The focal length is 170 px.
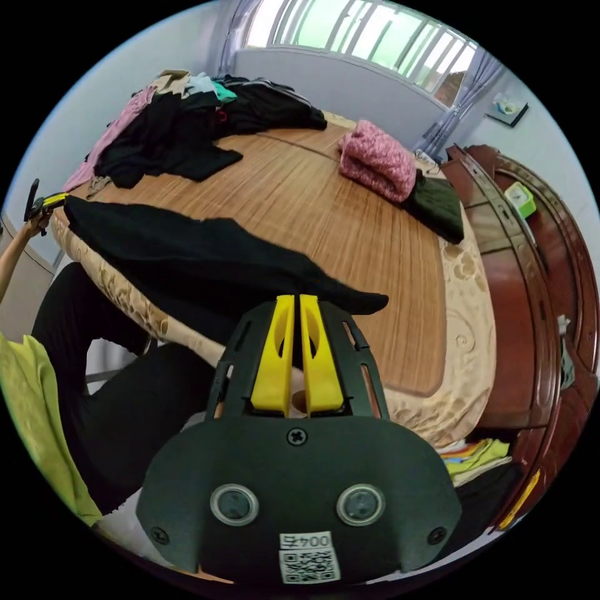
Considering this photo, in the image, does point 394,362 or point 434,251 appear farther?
point 434,251

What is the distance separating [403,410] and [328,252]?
1.436 ft

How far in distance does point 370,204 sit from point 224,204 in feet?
1.641

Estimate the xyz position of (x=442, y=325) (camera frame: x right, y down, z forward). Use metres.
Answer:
(0.437, 0.070, 0.436)

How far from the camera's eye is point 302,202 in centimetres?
47.3

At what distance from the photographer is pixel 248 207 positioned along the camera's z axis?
426mm

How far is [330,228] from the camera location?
1.508ft

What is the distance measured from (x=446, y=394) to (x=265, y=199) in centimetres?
77.9

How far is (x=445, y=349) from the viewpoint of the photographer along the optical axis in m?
0.407

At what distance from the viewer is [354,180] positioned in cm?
58.7

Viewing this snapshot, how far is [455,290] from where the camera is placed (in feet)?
1.627

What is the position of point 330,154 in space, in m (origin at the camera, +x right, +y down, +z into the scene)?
(0.129, -0.675, 0.615)

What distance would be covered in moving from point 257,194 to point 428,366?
68.9 cm

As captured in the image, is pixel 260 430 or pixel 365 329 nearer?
pixel 260 430

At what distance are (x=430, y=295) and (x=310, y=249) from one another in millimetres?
409

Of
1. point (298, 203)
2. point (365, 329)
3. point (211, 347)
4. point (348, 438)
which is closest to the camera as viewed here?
point (348, 438)

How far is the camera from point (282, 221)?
430mm

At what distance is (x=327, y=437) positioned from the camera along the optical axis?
0.045 meters

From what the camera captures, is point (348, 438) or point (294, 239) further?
point (294, 239)

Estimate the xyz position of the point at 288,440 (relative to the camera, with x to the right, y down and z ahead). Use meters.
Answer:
(-0.004, 0.042, 0.044)

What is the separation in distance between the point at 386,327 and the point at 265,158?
2.349 ft

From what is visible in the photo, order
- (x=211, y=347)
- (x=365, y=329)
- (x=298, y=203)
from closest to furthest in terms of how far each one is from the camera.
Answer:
1. (x=211, y=347)
2. (x=365, y=329)
3. (x=298, y=203)

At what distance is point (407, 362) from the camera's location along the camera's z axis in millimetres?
372
